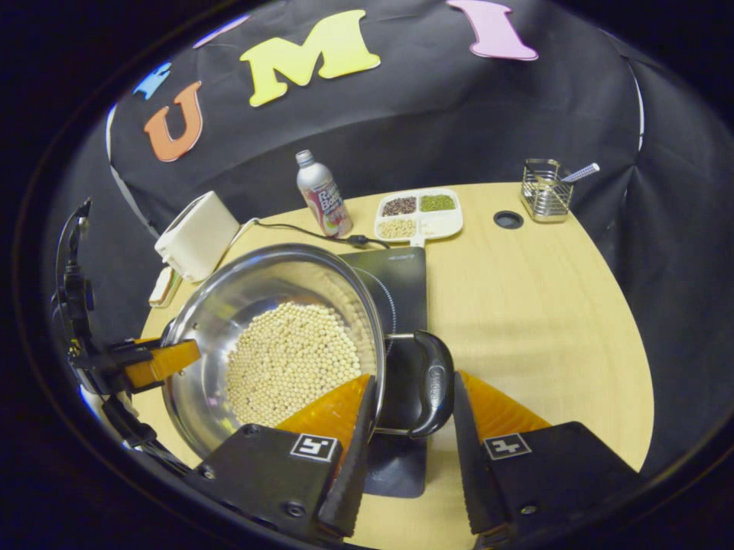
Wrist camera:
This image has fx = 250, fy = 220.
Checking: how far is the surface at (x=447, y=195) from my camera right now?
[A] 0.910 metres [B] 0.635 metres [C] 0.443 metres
C
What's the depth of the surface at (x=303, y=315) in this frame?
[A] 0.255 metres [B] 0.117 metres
A
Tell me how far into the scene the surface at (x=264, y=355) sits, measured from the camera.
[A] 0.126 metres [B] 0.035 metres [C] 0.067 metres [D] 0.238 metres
D
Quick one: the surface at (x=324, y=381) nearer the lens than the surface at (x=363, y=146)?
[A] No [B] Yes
B
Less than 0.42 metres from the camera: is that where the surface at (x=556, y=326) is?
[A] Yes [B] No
A
